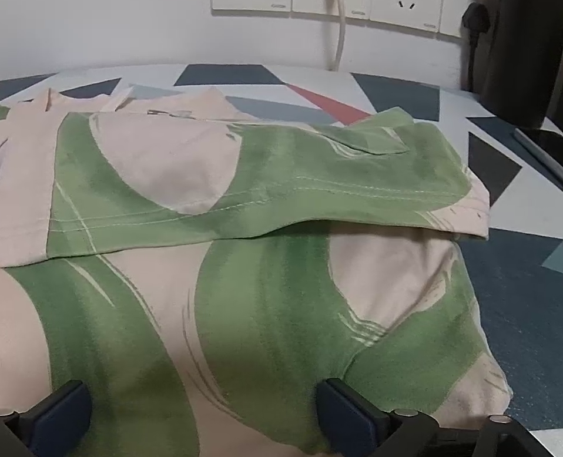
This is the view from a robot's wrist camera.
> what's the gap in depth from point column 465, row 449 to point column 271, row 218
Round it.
roughly 4 inches
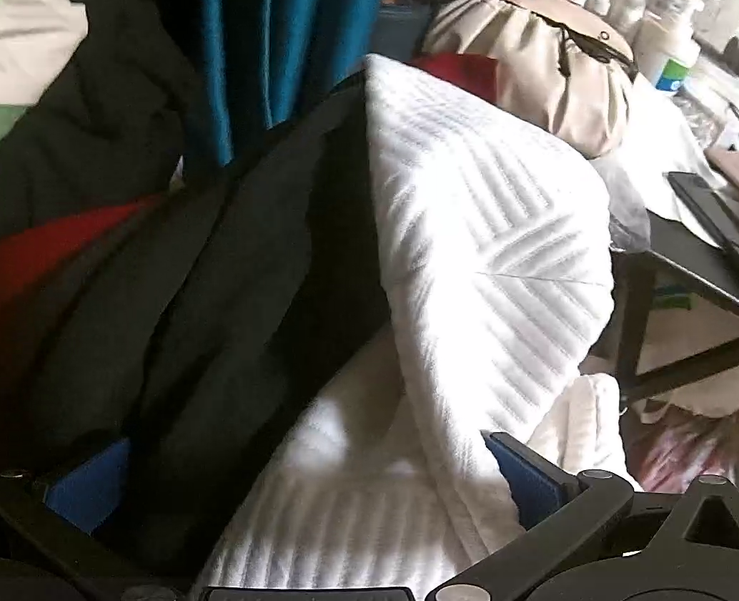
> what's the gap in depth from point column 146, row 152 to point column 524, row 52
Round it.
roughly 8 inches
